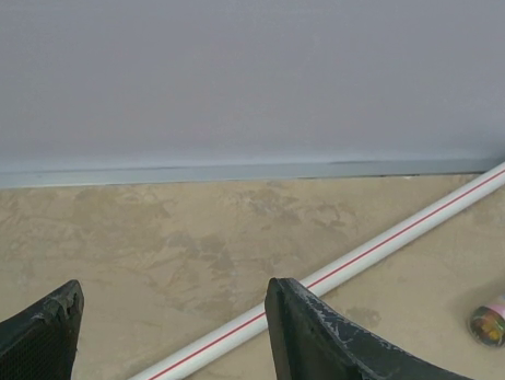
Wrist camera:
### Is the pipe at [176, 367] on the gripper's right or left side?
Left.

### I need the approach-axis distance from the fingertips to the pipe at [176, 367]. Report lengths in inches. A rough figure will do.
4 inches.

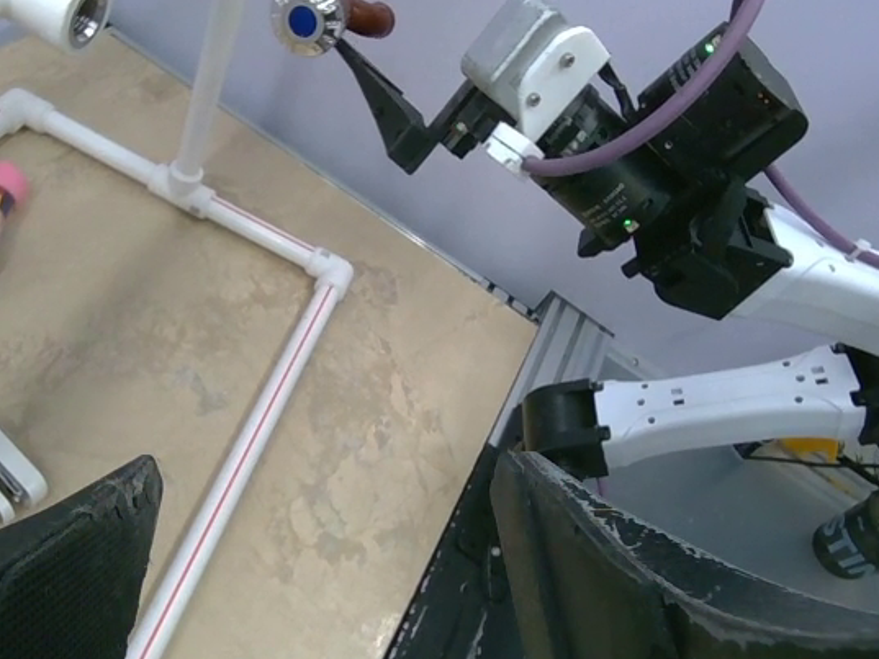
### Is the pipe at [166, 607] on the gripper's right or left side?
Left.

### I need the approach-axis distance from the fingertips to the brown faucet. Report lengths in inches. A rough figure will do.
13 inches.

